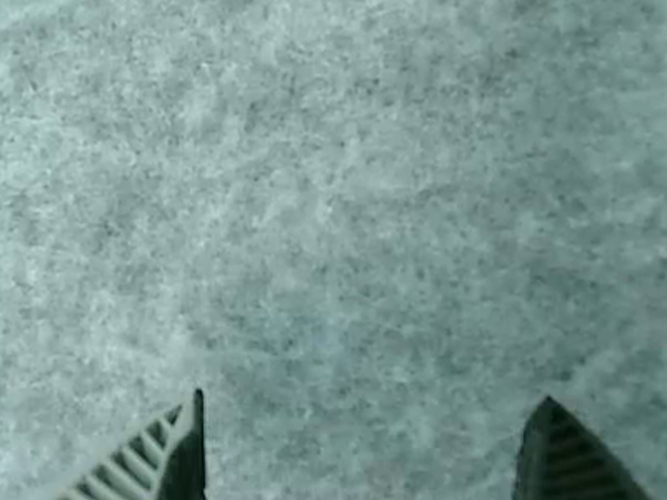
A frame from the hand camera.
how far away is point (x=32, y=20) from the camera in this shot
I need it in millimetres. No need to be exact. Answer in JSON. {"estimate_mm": 150}
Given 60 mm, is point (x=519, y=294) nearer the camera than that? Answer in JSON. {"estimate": false}
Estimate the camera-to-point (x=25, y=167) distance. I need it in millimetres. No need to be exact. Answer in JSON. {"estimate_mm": 147}
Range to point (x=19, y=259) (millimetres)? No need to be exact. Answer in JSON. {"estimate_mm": 145}
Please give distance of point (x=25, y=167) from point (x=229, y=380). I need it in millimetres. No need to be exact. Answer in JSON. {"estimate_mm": 58}
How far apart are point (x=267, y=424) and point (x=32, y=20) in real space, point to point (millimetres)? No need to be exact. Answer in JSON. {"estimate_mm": 93}
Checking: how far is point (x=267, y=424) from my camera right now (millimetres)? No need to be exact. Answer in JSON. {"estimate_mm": 142}
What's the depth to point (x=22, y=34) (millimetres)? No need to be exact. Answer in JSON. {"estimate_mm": 150}
